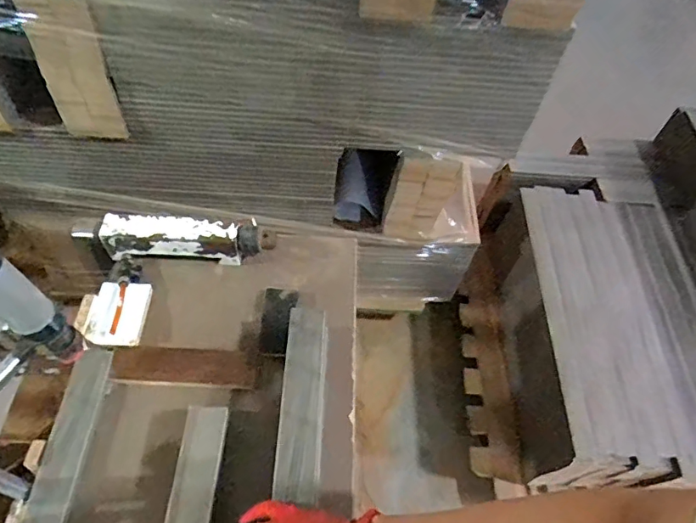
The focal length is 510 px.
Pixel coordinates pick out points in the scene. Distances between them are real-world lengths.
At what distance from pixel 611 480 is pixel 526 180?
90.2 cm

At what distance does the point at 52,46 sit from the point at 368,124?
634mm

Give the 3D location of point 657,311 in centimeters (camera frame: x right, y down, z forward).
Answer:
(87.6, 14.1, 143.8)

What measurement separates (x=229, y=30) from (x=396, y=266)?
31.38 inches

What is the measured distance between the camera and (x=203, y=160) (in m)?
1.253

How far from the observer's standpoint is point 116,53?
998 mm

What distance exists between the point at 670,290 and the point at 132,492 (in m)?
1.549

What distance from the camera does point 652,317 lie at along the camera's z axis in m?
1.400

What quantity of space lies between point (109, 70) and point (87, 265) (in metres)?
0.704

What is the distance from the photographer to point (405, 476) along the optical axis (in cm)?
146.4

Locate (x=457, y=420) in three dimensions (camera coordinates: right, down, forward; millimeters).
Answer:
(314, 458, 1461)

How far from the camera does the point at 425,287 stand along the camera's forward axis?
158.3cm

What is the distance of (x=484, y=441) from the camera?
1418 millimetres

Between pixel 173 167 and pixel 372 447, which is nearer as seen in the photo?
pixel 173 167

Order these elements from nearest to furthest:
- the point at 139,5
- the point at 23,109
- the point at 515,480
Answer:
1. the point at 139,5
2. the point at 23,109
3. the point at 515,480

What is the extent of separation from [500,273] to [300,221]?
2.248 ft

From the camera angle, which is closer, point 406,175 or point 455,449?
point 406,175

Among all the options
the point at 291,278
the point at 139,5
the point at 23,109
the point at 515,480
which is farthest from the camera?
the point at 515,480

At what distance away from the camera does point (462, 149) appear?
3.853ft

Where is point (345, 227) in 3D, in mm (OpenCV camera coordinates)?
(-8, -98, 1449)

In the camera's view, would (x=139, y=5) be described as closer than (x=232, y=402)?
No

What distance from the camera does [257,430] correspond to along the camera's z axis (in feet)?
2.235

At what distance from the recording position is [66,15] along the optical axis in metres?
0.894
